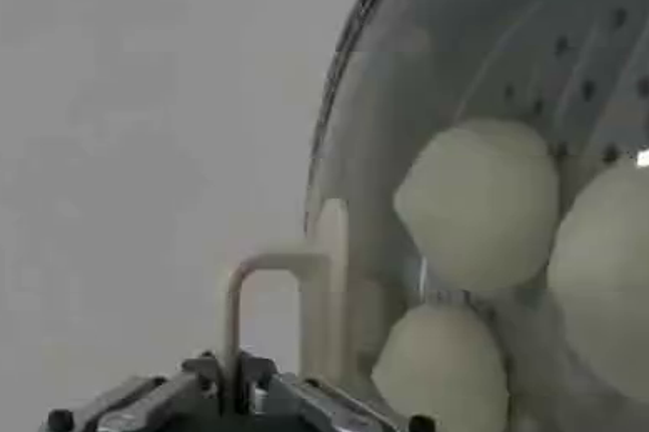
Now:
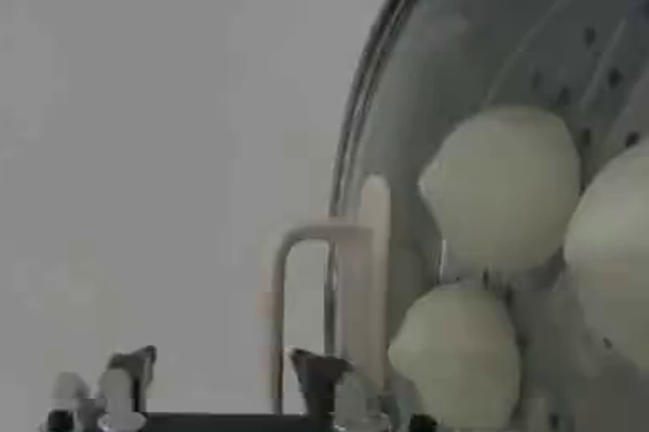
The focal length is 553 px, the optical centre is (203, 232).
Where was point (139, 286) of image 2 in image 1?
[112, 311]
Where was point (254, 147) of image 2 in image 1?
[224, 163]
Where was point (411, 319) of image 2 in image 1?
[395, 338]
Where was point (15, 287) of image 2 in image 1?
out of view
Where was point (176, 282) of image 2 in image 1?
[150, 306]
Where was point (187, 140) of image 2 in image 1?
[155, 159]
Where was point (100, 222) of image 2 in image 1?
[69, 247]
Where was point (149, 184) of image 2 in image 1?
[118, 205]
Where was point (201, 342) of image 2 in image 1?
[178, 367]
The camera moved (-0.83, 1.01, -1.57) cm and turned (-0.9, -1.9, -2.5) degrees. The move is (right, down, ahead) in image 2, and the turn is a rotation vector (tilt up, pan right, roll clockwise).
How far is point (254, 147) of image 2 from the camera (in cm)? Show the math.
Same point in image 1: (224, 163)
Lens distortion: small
Without the rotation = (224, 163) rotated by (0.9, 1.9, 2.5) degrees = (246, 155)
Parallax in x = 246 - 254 = -8 px, too small to triangulate
Estimated depth: about 51.5 cm
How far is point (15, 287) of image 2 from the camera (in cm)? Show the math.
Same point in image 1: out of view, so can't triangulate
Estimated depth: about 51.2 cm
